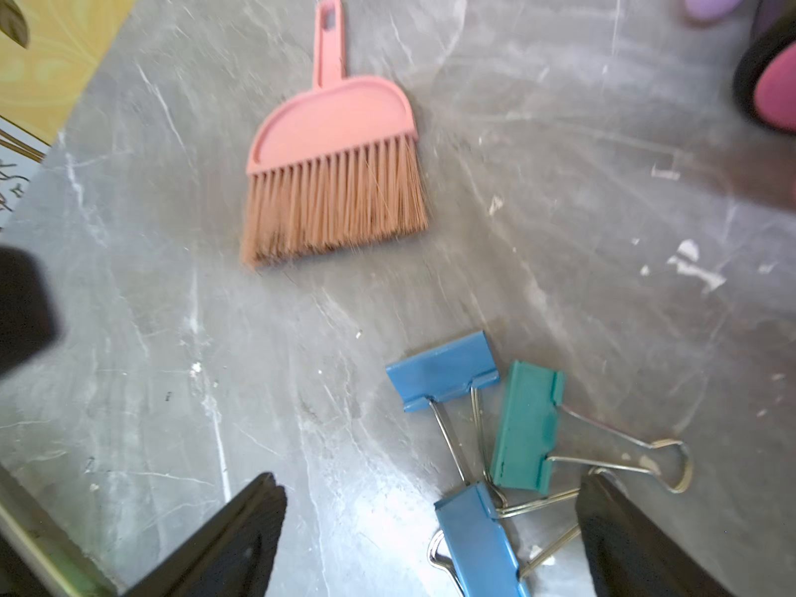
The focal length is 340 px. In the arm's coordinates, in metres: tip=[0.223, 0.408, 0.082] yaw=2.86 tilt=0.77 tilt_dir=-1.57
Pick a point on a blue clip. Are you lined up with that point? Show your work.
Blue clip: pixel (438, 374)
Spot straight below the gripper: (465, 452)
Error right in the picture ~ -0.011 m
Error up in the picture ~ 0.035 m
Picture right, in the arm's axes = (cos(yaw), sin(yaw)) = (cos(2.86), sin(2.86)) = (-0.961, 0.278)
Picture up, in the arm's axes = (-sin(yaw), cos(yaw)) = (-0.278, -0.961)
Move = error right * picture right + error up * picture up = -0.011 * (-0.961, 0.278) + 0.035 * (-0.278, -0.961) = (0.001, -0.037) m
Target = tip + move = (0.223, 0.408) + (0.001, -0.037) = (0.224, 0.371) m
Length of the move = sqrt(0.001**2 + (-0.037)**2) = 0.037 m
Lined up (within 0.02 m)? 0.037 >= 0.02, so no
